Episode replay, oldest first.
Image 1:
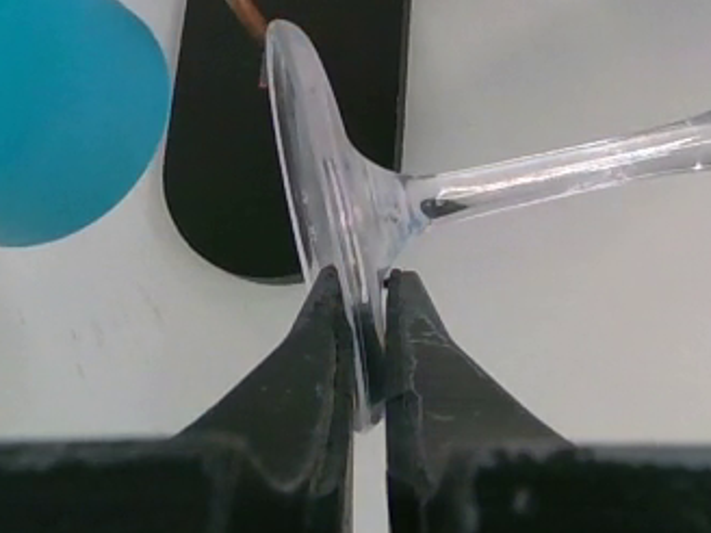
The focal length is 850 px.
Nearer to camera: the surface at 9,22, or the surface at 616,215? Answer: the surface at 9,22
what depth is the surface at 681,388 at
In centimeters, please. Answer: 36 centimeters
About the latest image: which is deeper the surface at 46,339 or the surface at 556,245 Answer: the surface at 46,339
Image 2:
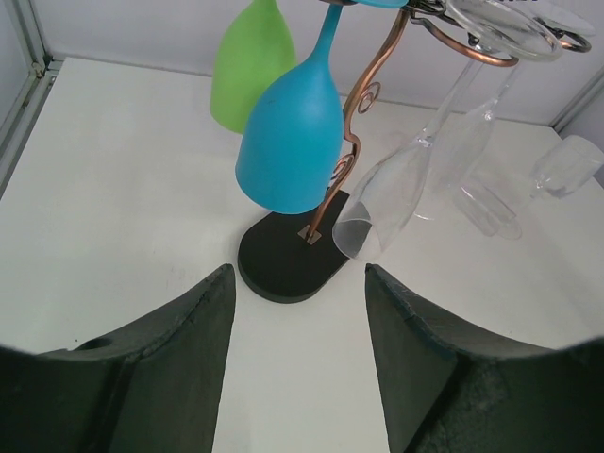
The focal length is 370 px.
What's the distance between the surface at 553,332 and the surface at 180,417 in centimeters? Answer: 60 centimeters
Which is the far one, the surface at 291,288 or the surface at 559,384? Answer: the surface at 291,288
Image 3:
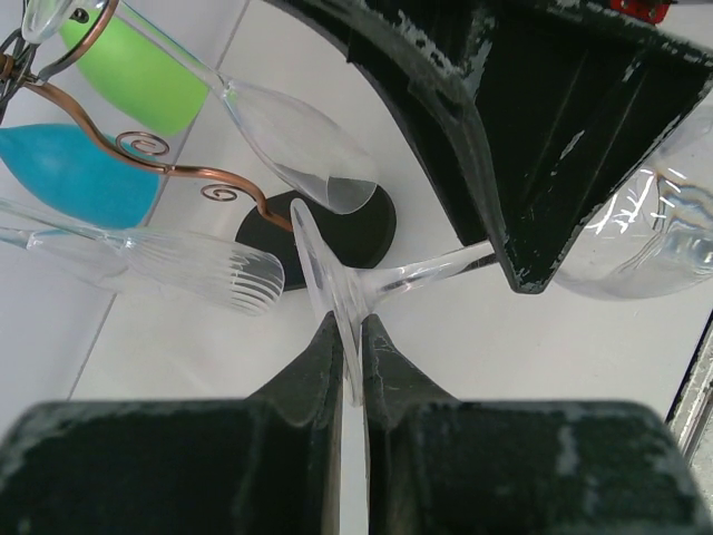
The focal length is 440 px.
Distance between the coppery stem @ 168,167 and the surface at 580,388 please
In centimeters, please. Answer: 38 centimeters
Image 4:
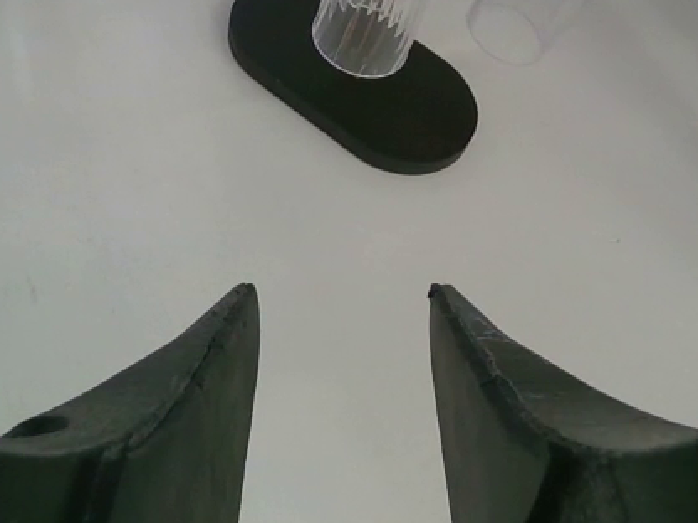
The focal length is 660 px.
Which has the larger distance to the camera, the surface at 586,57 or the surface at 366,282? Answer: the surface at 586,57
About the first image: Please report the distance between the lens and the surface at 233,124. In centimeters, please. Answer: 42 centimeters
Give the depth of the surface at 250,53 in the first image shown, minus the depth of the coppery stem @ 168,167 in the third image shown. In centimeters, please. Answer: 7 centimeters
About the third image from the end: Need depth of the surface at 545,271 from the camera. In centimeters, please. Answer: 60 centimeters
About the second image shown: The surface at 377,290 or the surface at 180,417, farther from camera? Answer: the surface at 377,290
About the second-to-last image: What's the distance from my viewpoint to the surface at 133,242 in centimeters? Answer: 25 centimeters
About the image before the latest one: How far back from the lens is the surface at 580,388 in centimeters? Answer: 35 centimeters
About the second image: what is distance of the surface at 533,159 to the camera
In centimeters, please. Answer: 82 centimeters
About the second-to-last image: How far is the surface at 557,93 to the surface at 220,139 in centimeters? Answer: 63 centimeters
